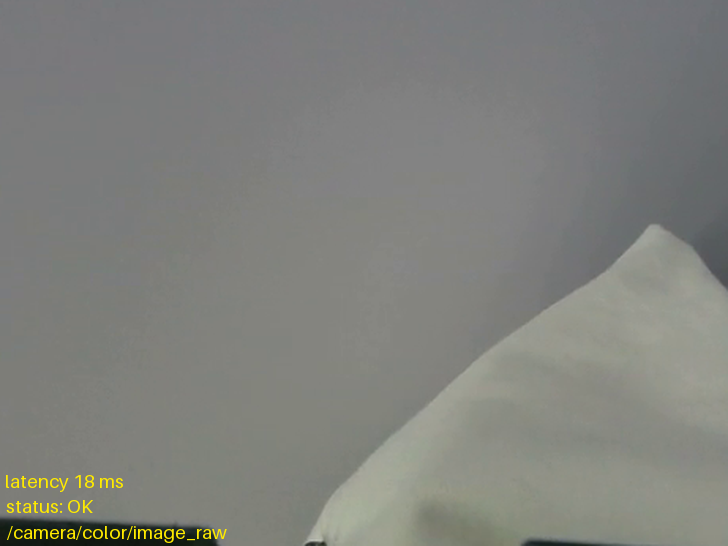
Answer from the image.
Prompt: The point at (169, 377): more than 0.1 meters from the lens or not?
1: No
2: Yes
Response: 2

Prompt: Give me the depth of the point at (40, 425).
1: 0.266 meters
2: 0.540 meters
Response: 1

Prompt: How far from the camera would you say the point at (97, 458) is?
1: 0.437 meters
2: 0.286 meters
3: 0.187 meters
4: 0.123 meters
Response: 2

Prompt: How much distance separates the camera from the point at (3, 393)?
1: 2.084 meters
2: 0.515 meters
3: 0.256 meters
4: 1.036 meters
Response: 3

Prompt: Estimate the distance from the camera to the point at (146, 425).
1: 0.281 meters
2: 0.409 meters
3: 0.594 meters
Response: 1

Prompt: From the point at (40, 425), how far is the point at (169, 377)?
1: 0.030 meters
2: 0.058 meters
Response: 2

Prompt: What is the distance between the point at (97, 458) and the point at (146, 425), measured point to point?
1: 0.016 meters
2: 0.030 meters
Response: 2

